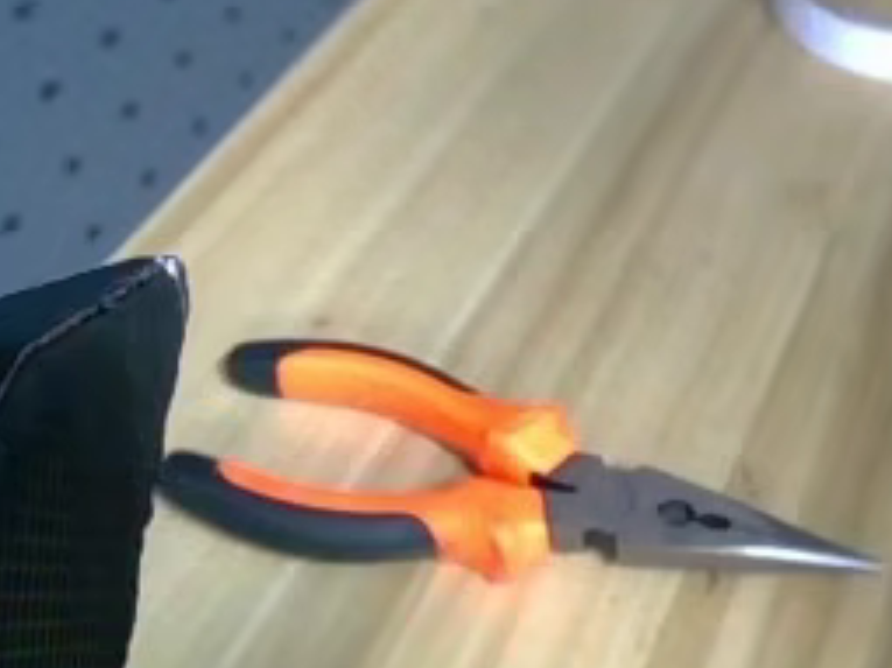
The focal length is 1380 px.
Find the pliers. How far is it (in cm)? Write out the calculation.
Pixel: (543, 498)
Edge pixels: (512, 574), (532, 404)
Size in the image = sqrt((532 - 512)**2 + (574 - 404)**2) = 171 px
Actual size ~ 3.8 cm
Distance from the camera = focal length * actual size / size in the image = 1380 * 3.8 / 171 = 30.7 cm
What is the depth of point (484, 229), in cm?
37.3
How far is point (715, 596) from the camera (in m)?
0.294
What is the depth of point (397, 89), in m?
0.416
